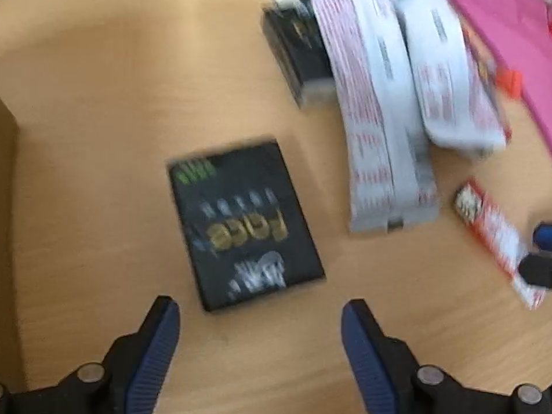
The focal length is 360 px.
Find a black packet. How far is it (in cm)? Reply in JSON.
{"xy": [245, 232], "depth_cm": 13.1}
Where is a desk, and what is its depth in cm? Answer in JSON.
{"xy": [100, 90], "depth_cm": 16.4}
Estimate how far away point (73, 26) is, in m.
0.179
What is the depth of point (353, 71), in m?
0.149
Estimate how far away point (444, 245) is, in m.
0.151
